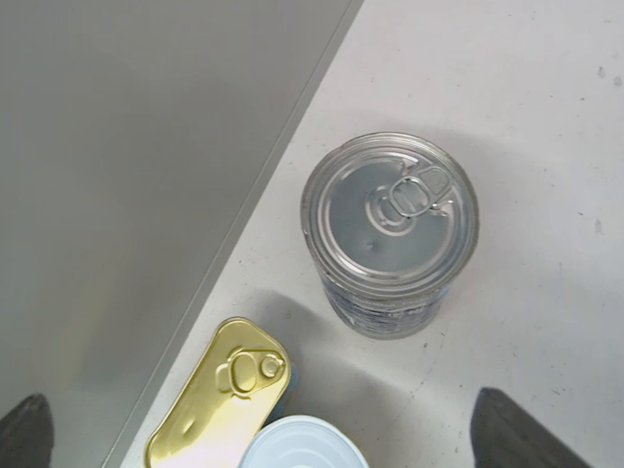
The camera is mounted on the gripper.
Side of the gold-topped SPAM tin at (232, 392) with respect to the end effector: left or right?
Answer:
left
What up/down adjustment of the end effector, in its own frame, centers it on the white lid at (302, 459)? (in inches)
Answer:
down by 5.1 inches
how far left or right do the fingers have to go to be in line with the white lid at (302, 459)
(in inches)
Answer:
right by 1.0 inches
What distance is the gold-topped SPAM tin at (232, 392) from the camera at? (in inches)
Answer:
9.7 inches
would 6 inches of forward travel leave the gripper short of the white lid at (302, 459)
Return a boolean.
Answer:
false
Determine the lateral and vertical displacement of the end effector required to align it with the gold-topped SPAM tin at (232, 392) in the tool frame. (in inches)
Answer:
left by 0.5 inches, down by 4.9 inches
